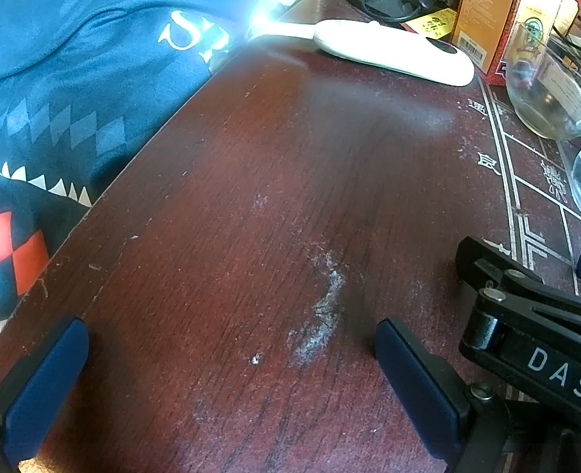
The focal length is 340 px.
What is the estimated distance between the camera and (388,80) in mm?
219

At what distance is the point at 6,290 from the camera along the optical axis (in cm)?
15.4

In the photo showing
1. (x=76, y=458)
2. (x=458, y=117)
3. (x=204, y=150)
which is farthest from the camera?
(x=458, y=117)

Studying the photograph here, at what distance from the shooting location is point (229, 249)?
5.37 inches

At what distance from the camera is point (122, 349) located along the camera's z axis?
0.108m

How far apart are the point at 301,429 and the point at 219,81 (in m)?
0.194

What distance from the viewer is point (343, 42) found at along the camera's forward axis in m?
0.213

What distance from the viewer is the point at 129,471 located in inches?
3.34

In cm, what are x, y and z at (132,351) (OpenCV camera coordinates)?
(-5.6, 4.2, 10.8)

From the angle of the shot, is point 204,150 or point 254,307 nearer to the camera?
point 254,307

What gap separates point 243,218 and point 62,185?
150 millimetres

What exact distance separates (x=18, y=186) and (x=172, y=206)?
0.158m

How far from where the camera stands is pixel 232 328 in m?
0.119

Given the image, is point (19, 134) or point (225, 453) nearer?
point (225, 453)

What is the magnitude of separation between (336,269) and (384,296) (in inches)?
0.91

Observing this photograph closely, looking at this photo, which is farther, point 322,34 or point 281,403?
point 322,34

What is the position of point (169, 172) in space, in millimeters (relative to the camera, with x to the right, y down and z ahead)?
(-58, -31, 154)

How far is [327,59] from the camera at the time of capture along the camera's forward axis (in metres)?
0.224

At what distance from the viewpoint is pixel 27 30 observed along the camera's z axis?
7.15 inches

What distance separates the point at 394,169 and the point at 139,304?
0.456 feet

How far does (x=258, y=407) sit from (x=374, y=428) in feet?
0.140

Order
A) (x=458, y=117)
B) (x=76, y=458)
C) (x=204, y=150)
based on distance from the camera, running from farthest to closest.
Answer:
(x=458, y=117), (x=204, y=150), (x=76, y=458)

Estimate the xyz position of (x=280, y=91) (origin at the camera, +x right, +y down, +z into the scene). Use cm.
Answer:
(-0.4, -8.9, 19.6)
